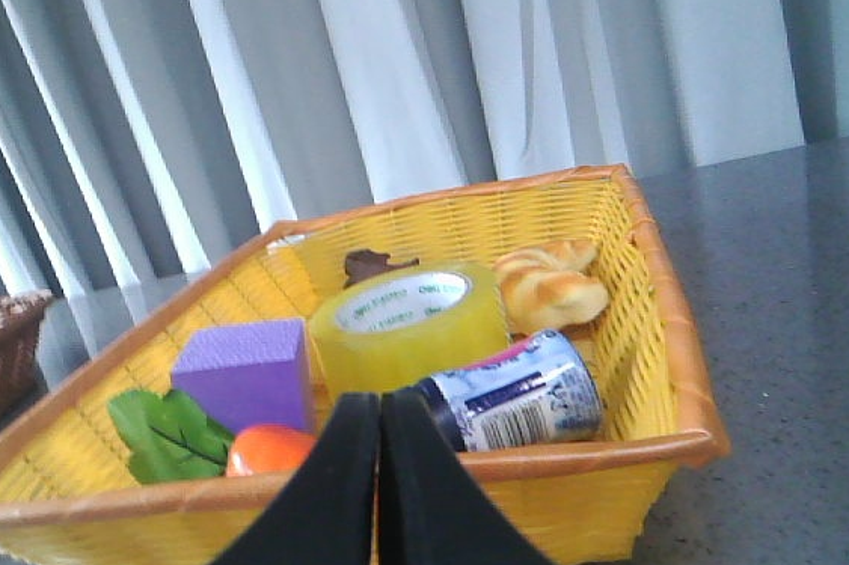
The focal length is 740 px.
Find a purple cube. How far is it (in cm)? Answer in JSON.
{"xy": [243, 372], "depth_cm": 34.3}
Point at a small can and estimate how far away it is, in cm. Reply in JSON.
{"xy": [531, 395], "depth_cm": 30.2}
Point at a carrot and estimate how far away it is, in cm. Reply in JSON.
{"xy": [264, 448], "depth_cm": 30.9}
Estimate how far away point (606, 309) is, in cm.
41.8
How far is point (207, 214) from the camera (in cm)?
82.3
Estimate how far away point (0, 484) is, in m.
0.282
